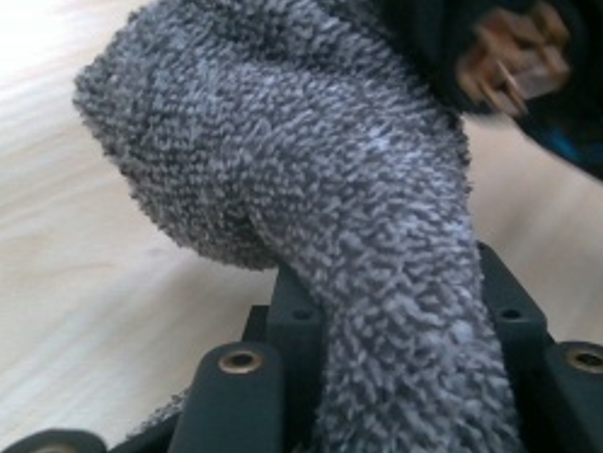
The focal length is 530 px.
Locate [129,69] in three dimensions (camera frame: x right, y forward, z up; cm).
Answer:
(-3.2, 10.1, 2.9)

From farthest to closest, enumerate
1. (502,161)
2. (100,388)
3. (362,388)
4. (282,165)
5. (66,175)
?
1. (502,161)
2. (66,175)
3. (100,388)
4. (282,165)
5. (362,388)

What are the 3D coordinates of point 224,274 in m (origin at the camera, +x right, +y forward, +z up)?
(-0.026, 0.178, -0.016)

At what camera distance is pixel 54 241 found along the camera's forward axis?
169 millimetres

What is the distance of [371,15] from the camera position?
92mm

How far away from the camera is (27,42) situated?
21.0 centimetres

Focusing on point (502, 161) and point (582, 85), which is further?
point (502, 161)

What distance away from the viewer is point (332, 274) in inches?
3.07

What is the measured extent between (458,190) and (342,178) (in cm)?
1.9

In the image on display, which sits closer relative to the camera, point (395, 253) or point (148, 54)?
point (395, 253)

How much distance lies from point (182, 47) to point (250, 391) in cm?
6.4

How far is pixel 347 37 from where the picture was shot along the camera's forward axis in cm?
9.2

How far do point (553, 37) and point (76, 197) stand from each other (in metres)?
0.150

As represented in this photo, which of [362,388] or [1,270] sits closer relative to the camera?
[362,388]

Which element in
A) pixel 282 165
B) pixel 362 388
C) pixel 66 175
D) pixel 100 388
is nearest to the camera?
pixel 362 388

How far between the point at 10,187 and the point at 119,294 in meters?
0.051

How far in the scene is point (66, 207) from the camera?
0.176m

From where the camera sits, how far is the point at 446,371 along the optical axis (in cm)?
6.4

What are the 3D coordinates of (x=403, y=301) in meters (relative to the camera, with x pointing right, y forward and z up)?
(0.014, 0.069, -0.010)

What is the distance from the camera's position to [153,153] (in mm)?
101

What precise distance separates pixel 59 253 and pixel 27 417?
0.050 m

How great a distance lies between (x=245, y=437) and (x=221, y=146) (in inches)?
2.05

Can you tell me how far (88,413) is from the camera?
14.5cm
